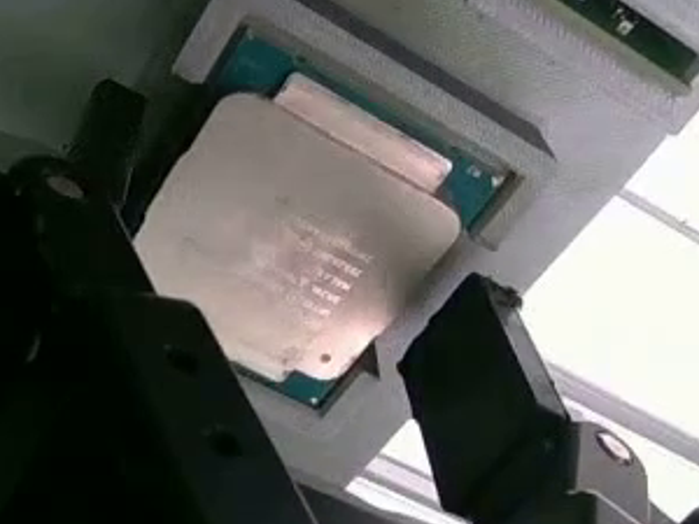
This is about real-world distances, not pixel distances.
Checking: how far is pixel column 518, row 122 from pixel column 683, row 494? Roughly is fine. 105 mm.
Could you work out the distance between pixel column 446, row 157 and pixel column 341, row 394? Roughly is fine. 47 mm.
Which object lies further away from the lens, pixel column 80, row 189 or pixel column 341, row 394? Pixel column 341, row 394.
Compare the depth of pixel column 683, row 494 and pixel column 518, row 122; which is closer to the camera? Pixel column 518, row 122.
What's the z-distance of pixel column 446, row 157 from the camera? Roughly is fine. 142 mm.
distance camera pixel column 401, row 250
Roughly is fine. 146 mm.
How far from the camera would you say pixel column 453, row 285 is? Roughly is fine. 163 mm.
Please compute the straight-line distance between pixel column 401, row 250 and pixel column 453, row 285. Roughly is fine. 20 mm.
